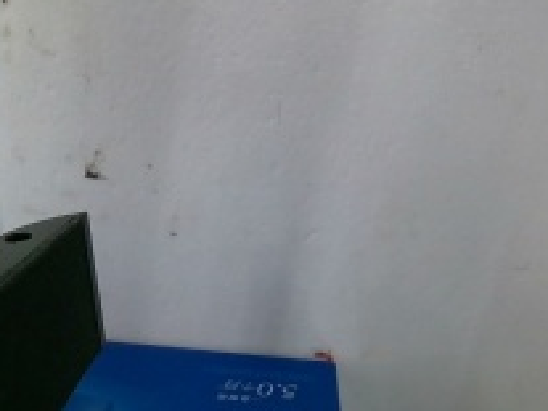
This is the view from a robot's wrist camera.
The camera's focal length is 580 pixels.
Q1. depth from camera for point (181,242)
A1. Approx. 26.5cm

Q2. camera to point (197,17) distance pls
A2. Approx. 23.7cm

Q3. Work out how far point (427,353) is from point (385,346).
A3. Approx. 2.2cm

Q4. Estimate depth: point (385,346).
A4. Approx. 27.7cm

